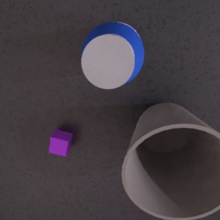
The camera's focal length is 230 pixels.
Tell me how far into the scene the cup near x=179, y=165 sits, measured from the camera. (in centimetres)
23.7 cm

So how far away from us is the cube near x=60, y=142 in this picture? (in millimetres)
249 mm

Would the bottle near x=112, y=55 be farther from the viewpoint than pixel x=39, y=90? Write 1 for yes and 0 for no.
0

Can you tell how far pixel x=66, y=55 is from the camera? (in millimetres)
236 mm

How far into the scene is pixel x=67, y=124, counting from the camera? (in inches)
10.4 in

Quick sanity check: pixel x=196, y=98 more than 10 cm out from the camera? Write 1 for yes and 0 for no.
1

